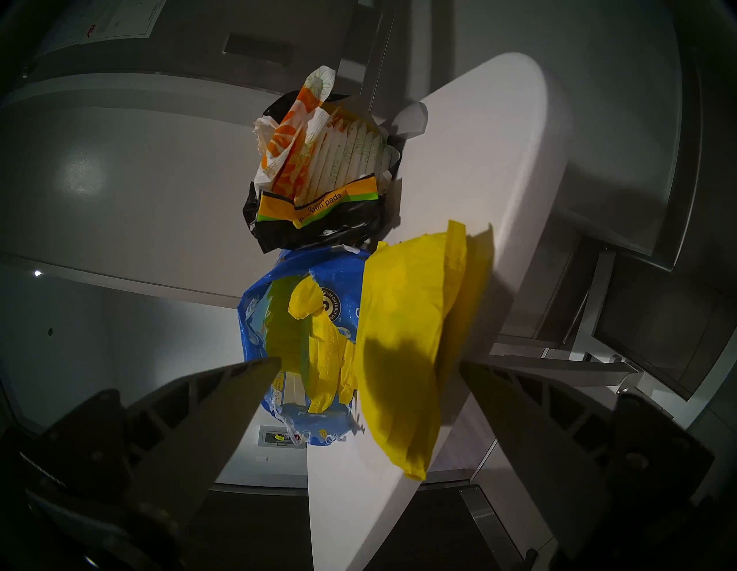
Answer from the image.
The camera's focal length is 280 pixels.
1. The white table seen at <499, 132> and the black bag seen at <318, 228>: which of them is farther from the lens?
The black bag.
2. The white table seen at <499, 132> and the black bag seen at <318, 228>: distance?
Roughly 136 mm.
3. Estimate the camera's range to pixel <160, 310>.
Roughly 2171 mm.
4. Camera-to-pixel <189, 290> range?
Roughly 723 mm.
